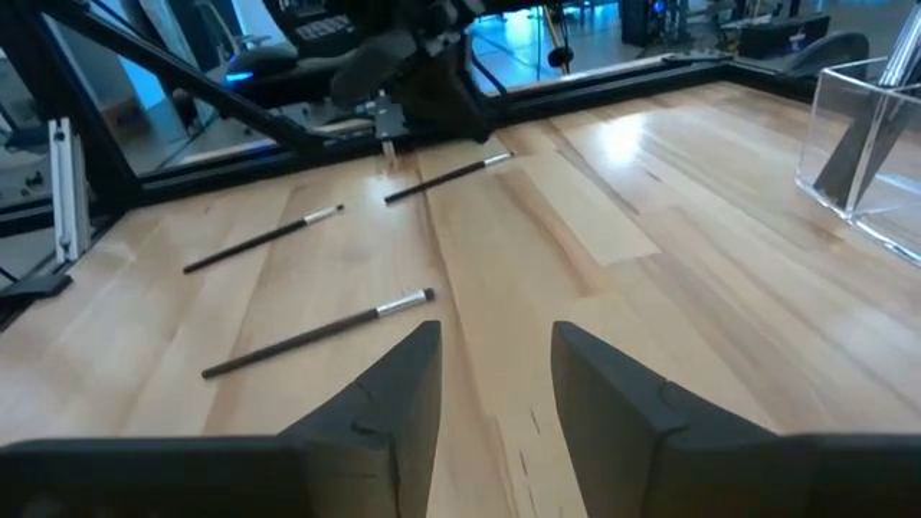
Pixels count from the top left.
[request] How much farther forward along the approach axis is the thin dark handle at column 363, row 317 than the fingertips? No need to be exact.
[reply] ~6in
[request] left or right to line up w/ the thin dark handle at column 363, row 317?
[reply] left
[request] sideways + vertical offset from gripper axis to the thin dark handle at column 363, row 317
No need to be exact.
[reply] left by 3in and down by 3in
